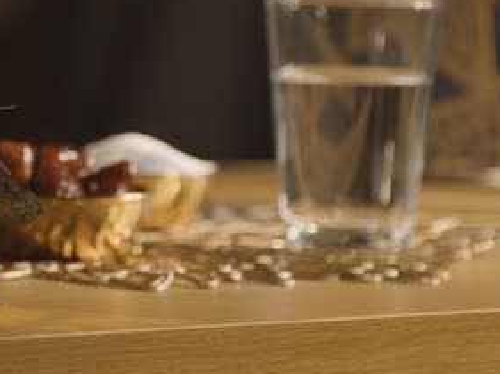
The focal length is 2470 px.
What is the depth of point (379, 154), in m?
1.17
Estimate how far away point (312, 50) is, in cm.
116.7
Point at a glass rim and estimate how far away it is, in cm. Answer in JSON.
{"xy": [353, 0], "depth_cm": 115.9}
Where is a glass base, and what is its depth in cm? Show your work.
Position in the image: (346, 237)
Opposite edges: (287, 235), (404, 241)
Span in the image = sqrt((404 - 287)^2 + (241 - 235)^2) = 117 px
Real span: about 5.5 cm
Distance from the camera = focal length * real span / span in the image = 2470 * 5.5 / 117 = 116.1 cm
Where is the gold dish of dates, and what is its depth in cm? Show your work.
Position in the image: (70, 205)
Opposite edges: (0, 159), (136, 227)
Span in the image = sqrt((136 - 0)^2 + (227 - 159)^2) = 152 px
Real span: about 6.6 cm
Distance from the camera = focal length * real span / span in the image = 2470 * 6.6 / 152 = 107.2 cm
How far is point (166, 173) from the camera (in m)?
1.18
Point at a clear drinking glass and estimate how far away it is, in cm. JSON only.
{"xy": [349, 111], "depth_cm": 115.7}
